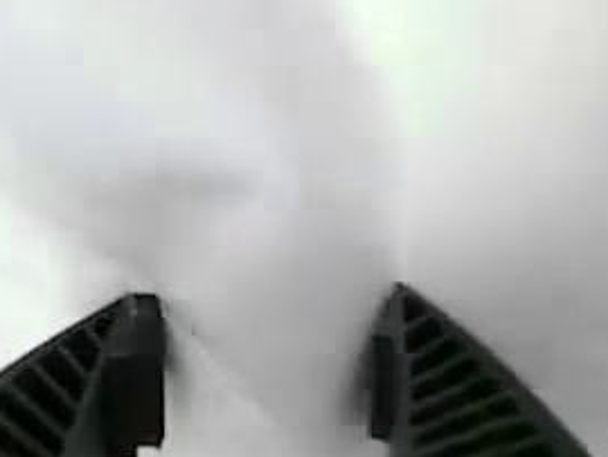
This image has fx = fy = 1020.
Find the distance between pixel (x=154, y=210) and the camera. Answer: 5.2 in
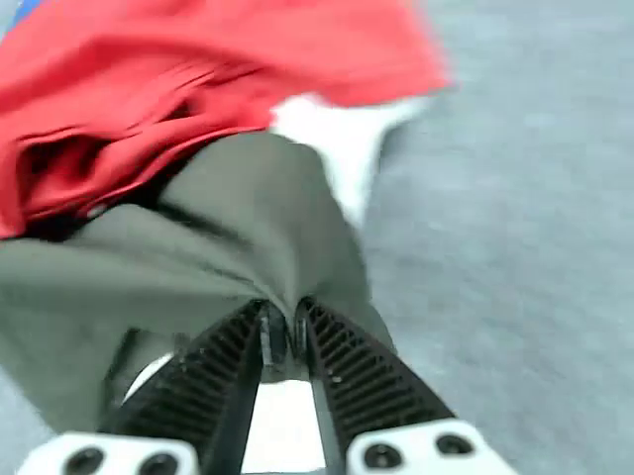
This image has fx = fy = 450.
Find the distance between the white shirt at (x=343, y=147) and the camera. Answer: 9.9 in
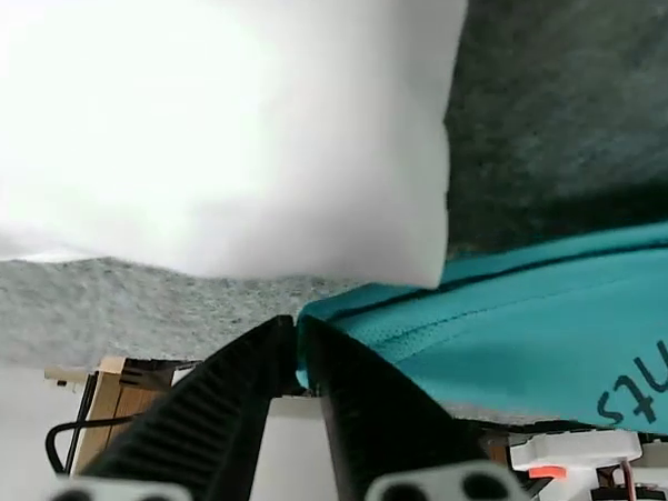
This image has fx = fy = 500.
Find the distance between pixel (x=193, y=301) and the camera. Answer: 6.6 in
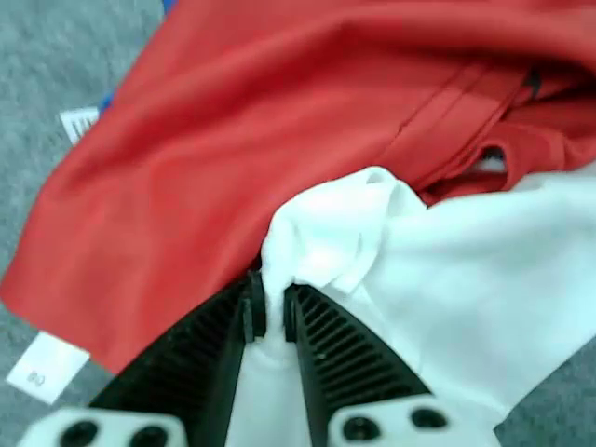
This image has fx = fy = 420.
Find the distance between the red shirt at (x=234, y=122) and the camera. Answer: 5.9 in
